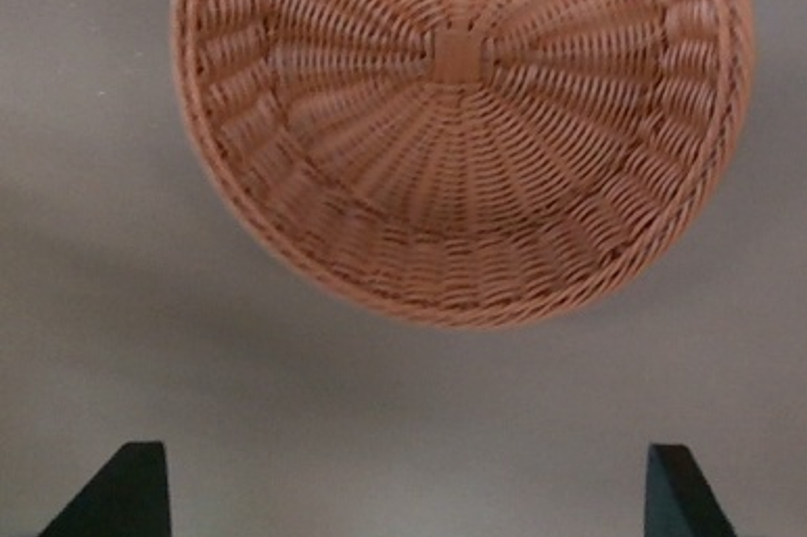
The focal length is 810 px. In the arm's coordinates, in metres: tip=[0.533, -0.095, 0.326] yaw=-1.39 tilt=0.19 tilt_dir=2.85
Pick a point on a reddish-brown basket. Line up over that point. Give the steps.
Reddish-brown basket: at (465, 11)
Where the gripper would land: (497, 106)
Offset right in the picture: about -0.017 m
Offset up in the picture: about 0.052 m
Picture right, in the arm's axes = (cos(yaw), sin(yaw)) = (cos(-1.39), sin(-1.39)) = (0.180, -0.984)
Picture up, in the arm's axes = (-sin(yaw), cos(yaw)) = (0.984, 0.180)
Move = offset right * picture right + offset up * picture up = -0.017 * (0.180, -0.984) + 0.052 * (0.984, 0.180) = (0.048, 0.026) m
Goal = tip + move = (0.533, -0.095) + (0.048, 0.026) = (0.581, -0.069) m
Length of the move = sqrt(0.048^2 + 0.026^2) = 0.055 m
Lined up before moving (within 0.02 m)? 0.055 >= 0.02, so no
